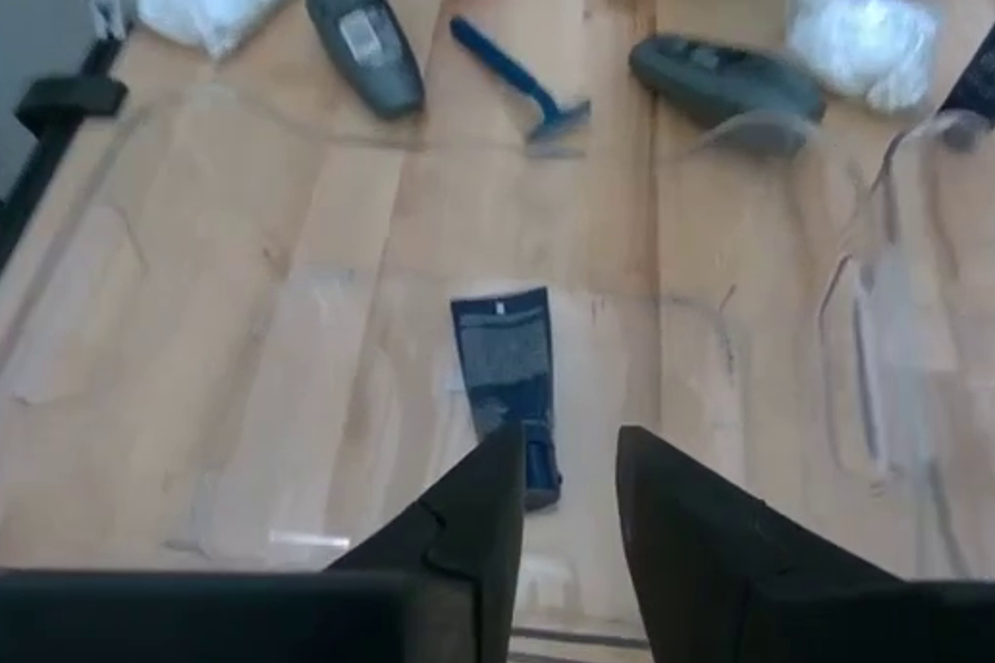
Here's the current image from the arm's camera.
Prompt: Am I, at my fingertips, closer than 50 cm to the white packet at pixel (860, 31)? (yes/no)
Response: Yes

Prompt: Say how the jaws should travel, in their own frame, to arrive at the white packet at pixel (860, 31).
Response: Right by 17.7 cm, up by 9.7 cm, forward by 28.9 cm

